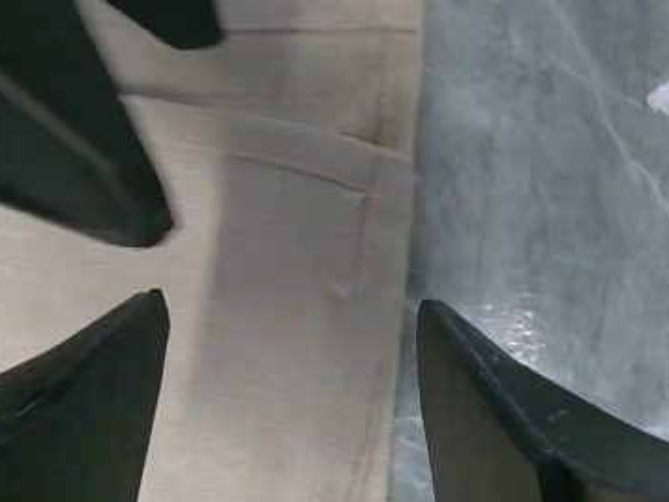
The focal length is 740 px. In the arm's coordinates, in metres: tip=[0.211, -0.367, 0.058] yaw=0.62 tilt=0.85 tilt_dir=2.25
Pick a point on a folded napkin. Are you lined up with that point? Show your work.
Folded napkin: pixel (283, 338)
Going straight down, the gripper lands at: (306, 291)
Gap right in the image ≈ -0.006 m
Gap up in the image ≈ -0.012 m
Image right, in the arm's axes = (cos(yaw), sin(yaw)) = (cos(0.62), sin(0.62)) = (0.814, 0.581)
Image up, in the arm's axes = (-sin(yaw), cos(yaw)) = (-0.581, 0.814)
Move = gap right * image right + gap up * image up = -0.006 * (0.814, 0.581) + (-0.012) * (-0.581, 0.814) = (0.002, -0.013) m
New position = tip + move = (0.211, -0.367) + (0.002, -0.013) = (0.213, -0.380) m
Length of the move = sqrt(0.002^2 + (-0.013)^2) = 0.013 m
Lined up (within 0.02 m)? 0.013 < 0.02, so yes
